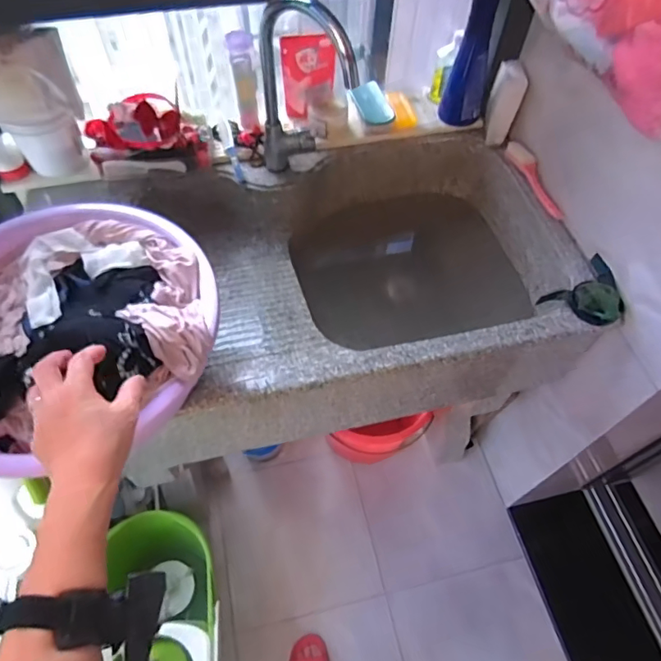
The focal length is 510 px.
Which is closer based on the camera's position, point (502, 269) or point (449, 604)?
point (502, 269)

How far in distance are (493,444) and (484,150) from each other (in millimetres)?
863

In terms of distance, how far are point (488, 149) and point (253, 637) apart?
1299mm

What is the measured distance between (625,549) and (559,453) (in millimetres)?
531

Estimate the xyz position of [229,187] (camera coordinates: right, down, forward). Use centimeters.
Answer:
(-21.4, -30.2, 106.9)

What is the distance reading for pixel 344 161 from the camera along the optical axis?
1104mm

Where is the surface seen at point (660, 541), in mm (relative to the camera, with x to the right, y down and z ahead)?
(928, 594, 1425)

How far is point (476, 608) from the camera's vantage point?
4.398 feet

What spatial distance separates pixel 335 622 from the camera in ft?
4.277

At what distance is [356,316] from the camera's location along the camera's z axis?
1.063 metres

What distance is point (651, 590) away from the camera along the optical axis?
53.48 inches

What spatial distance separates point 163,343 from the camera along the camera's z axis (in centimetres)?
57.5

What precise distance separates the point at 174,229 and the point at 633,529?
58.12 inches

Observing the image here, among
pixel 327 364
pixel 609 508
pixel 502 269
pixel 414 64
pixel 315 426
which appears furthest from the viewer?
pixel 609 508

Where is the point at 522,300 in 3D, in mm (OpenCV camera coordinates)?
(405, -63, 1068)

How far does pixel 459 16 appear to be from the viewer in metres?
1.166

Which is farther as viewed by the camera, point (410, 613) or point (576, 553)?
point (576, 553)

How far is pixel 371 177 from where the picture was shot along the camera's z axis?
113.4cm

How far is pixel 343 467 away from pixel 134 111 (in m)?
1.064

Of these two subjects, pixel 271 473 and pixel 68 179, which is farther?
pixel 271 473

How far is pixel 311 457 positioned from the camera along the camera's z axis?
4.885 feet

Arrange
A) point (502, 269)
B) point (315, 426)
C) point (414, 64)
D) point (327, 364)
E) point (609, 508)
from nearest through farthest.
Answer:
point (327, 364) → point (315, 426) → point (502, 269) → point (414, 64) → point (609, 508)

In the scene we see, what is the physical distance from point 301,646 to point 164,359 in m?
1.035
